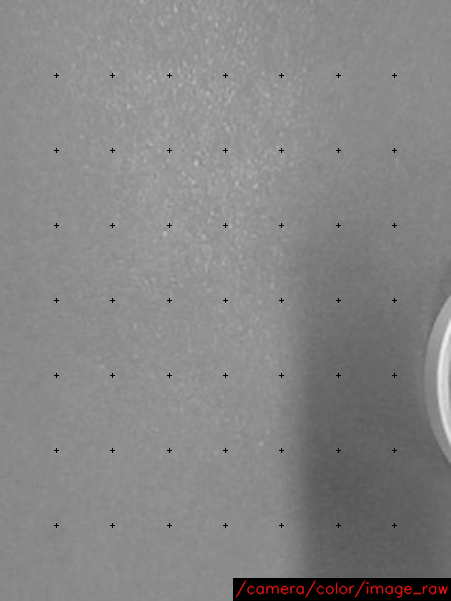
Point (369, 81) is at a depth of 18 centimetres.
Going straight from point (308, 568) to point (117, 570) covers 4 centimetres.
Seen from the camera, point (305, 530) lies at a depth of 18 centimetres.
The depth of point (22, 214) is 18 centimetres.
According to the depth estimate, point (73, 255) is 18 centimetres from the camera.
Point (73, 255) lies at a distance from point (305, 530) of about 8 centimetres.
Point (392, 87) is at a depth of 18 centimetres.
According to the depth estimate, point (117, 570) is 18 centimetres from the camera.
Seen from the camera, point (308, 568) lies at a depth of 18 centimetres.
